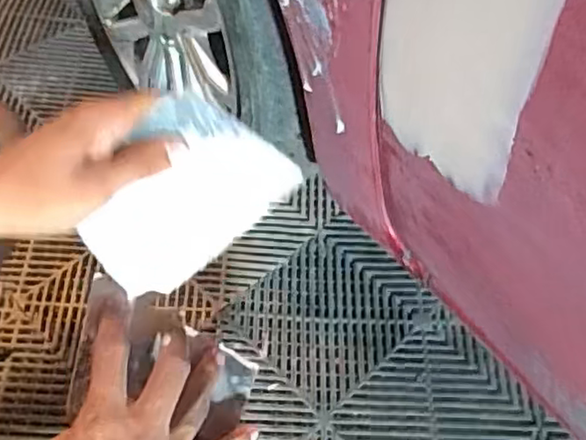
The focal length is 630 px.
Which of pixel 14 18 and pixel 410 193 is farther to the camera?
pixel 14 18

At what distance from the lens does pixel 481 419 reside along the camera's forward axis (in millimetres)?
828

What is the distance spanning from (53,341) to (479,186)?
2.063 feet

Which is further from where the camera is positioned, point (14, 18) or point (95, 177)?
point (14, 18)

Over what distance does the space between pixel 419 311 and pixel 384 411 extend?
15.2cm

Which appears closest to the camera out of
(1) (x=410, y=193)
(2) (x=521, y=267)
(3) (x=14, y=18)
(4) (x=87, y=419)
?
(4) (x=87, y=419)

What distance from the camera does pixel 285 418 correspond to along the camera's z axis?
2.646 ft

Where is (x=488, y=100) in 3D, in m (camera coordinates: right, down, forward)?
(0.123, -0.075, 0.396)

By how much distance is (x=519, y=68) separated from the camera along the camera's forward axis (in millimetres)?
367

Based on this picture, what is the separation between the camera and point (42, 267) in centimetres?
87.5

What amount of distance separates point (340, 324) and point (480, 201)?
0.46 m

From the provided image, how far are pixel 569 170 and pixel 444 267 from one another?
22.2cm

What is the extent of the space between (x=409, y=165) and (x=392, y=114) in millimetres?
47

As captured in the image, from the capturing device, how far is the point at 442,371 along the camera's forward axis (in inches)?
33.78

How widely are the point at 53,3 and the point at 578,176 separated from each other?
108.6 cm

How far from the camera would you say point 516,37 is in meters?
0.36

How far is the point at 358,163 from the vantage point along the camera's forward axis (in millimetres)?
569

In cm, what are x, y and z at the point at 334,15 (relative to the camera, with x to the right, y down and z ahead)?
(3.0, -14.9, 45.9)

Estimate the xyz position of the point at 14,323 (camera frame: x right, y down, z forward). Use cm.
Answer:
(-37.2, 13.8, 84.0)

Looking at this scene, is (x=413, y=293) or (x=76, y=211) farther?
(x=413, y=293)

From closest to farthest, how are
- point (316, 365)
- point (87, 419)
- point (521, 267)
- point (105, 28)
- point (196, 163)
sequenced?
1. point (87, 419)
2. point (196, 163)
3. point (521, 267)
4. point (316, 365)
5. point (105, 28)

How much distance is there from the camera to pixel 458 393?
2.764ft

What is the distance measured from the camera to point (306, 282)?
3.031 ft
